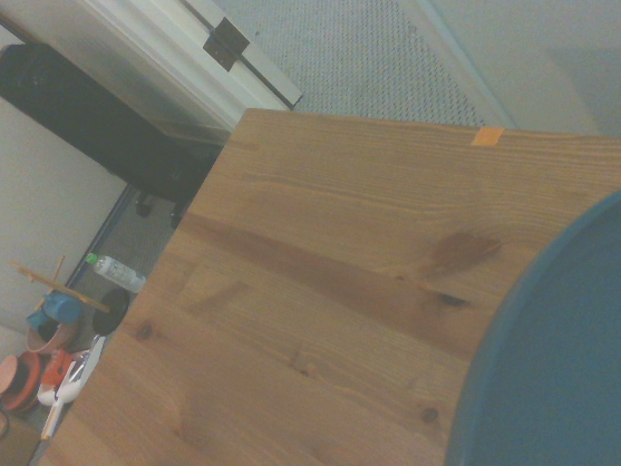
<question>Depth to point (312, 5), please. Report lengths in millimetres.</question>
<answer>2421 mm, roughly.</answer>
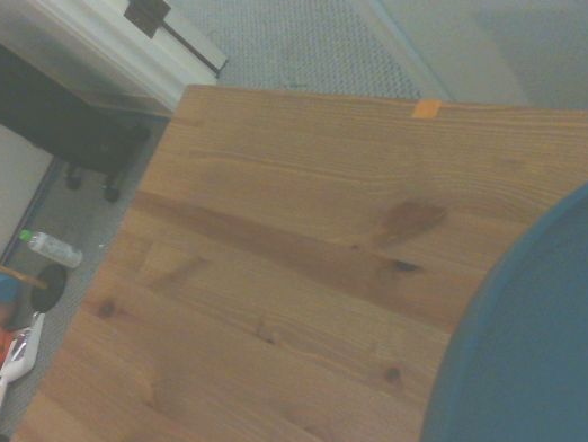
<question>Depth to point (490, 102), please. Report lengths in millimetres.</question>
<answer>1207 mm, roughly.</answer>
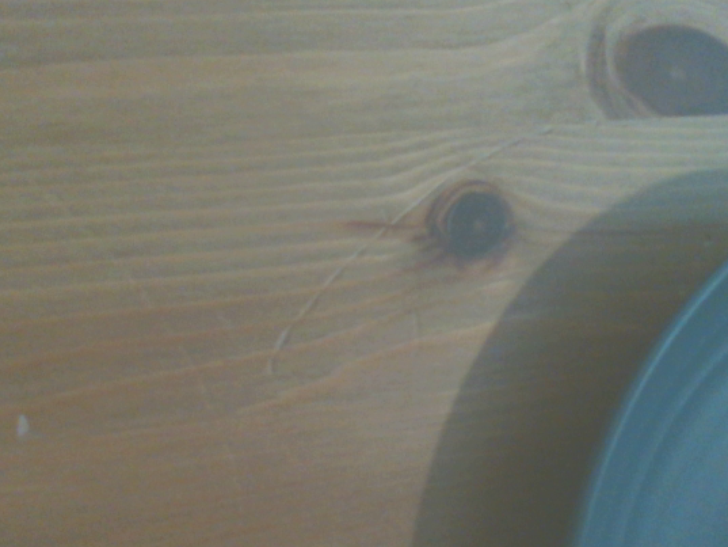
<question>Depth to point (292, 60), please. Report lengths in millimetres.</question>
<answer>147 mm, roughly.</answer>
